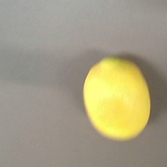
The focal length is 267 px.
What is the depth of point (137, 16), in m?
0.262
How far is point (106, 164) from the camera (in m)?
0.337
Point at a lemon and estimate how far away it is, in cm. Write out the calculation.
Position in the image: (116, 97)
Opposite edges: (83, 98), (150, 98)
Span in the image = 150 - 83 = 67 px
True span ≈ 6.6 cm
Distance = focal length × true span / span in the image = 267 × 6.6 / 67 = 26.3 cm
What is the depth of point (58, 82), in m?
0.301
